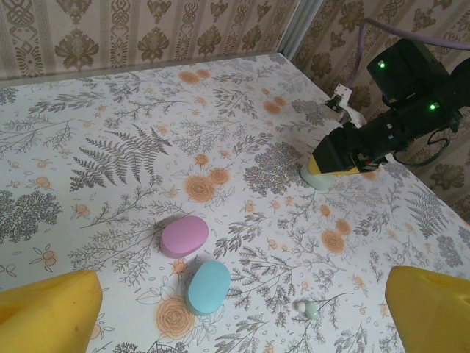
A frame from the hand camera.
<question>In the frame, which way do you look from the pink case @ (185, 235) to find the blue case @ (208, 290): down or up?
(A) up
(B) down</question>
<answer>B</answer>
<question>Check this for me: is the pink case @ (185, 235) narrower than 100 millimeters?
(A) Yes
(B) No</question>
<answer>A</answer>
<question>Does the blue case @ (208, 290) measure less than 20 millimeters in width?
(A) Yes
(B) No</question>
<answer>B</answer>
